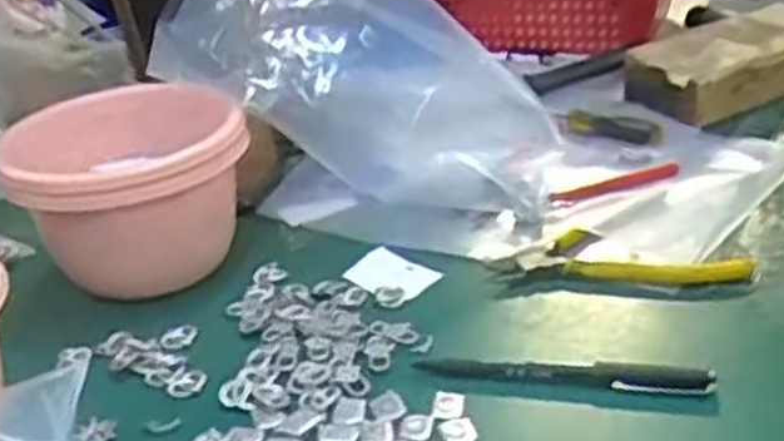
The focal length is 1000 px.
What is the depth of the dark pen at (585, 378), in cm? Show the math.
Edges: (415, 365), (715, 382)
Real size across the line of sight ≈ 15.4 cm
Apparent size = sqrt((715 - 415)^2 + (382 - 365)^2) = 300 px
Distance = focal length * real size / apparent size = 1000 * 15.4 / 300 = 51.3 cm
